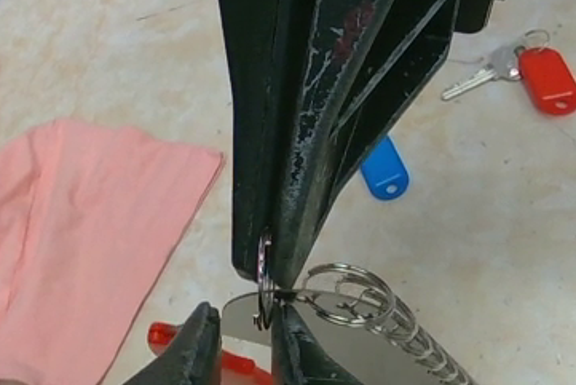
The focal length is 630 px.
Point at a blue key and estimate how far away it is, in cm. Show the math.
Location: (385, 173)
Endpoints: (366, 179), (403, 161)
Size in pixels = √((403 - 366)² + (179 - 161)²) = 41 px
Real size ≈ 2.2 cm
Depth = focal length × real size / size in pixels = 630 × 2.2 / 41 = 33.8 cm
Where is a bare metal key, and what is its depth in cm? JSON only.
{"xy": [501, 69], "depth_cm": 34.1}
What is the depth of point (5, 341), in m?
0.383
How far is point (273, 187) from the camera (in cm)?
13.4
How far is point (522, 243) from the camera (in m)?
0.290
